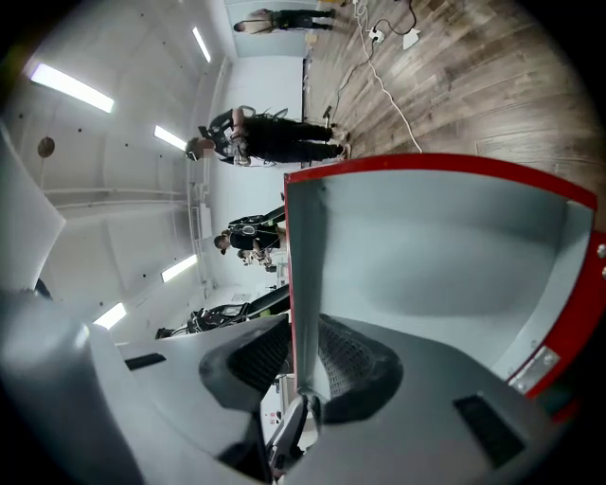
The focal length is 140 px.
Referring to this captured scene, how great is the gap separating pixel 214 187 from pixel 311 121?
3152mm

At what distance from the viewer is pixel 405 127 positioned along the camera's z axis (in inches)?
21.48

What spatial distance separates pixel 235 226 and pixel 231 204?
2.86 meters

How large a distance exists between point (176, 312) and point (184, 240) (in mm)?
1844

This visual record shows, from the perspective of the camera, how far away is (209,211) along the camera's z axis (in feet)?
12.40

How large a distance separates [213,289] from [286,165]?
14.815ft

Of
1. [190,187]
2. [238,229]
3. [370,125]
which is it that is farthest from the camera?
[190,187]

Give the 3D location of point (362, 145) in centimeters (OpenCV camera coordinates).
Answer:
(49.7, -82.8, 99.6)

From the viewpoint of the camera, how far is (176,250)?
2.90 metres

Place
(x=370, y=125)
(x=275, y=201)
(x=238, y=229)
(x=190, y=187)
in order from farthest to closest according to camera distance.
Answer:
(x=275, y=201) → (x=190, y=187) → (x=238, y=229) → (x=370, y=125)

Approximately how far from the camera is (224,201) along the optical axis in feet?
12.59

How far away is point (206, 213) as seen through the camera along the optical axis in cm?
362.2

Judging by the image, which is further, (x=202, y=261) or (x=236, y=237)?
(x=202, y=261)

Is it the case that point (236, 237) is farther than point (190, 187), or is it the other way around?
point (190, 187)

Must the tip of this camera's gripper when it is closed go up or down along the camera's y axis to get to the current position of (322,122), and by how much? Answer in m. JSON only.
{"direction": "up", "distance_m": 2.074}

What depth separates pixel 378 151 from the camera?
0.82 m

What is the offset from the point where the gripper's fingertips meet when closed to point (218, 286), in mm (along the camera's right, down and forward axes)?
(-2838, 1339, 4292)

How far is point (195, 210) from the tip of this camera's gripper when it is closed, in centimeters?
424.7

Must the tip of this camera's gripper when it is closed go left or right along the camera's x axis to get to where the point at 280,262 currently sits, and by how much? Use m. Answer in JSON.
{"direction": "left", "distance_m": 0.440}

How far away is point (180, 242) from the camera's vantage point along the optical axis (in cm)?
306.0

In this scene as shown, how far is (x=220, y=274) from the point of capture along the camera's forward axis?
4308mm

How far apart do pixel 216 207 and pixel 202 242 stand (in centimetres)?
114.4

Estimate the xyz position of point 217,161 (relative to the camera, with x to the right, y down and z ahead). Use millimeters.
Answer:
(-2474, -2462, 3499)

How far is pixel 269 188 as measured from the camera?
12.791 feet

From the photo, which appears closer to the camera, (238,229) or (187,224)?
(238,229)

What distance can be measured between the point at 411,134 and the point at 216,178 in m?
4.59

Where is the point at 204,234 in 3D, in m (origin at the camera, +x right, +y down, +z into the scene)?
(-2.684, -0.310, 3.541)
